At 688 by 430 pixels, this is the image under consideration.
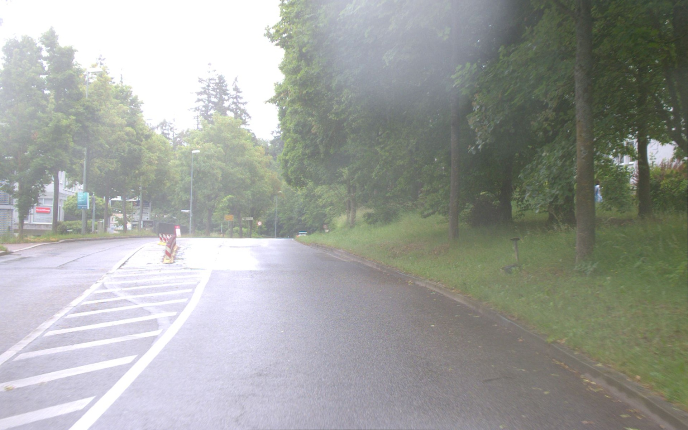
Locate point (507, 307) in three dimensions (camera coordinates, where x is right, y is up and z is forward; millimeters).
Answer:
(2080, -1208, 15371)

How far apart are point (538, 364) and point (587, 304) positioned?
10.9 feet

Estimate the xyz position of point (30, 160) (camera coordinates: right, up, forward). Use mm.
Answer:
(-12455, 1983, 49142)

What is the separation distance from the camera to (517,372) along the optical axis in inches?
417

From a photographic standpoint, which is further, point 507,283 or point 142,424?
point 507,283

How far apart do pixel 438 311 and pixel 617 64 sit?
621 cm

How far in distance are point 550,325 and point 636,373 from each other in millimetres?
3274

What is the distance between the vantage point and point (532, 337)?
12791 mm

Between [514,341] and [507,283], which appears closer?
[514,341]

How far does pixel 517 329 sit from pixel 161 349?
4.25m

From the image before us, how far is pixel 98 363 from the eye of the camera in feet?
35.2

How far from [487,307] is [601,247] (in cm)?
283

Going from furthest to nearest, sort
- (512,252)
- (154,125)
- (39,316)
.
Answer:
(154,125) → (512,252) → (39,316)

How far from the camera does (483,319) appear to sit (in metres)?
14.8

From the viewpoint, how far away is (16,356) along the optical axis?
1095cm

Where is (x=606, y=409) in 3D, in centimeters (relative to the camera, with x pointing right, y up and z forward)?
(186, -139, 864)

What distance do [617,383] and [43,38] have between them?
49678 mm

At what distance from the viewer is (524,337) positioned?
12962 mm

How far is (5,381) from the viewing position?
967cm

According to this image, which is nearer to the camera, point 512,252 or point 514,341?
point 514,341

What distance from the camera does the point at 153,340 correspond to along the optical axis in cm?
1237

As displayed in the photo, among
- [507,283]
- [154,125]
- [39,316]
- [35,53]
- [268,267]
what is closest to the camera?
[39,316]

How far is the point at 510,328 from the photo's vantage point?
45.8 feet
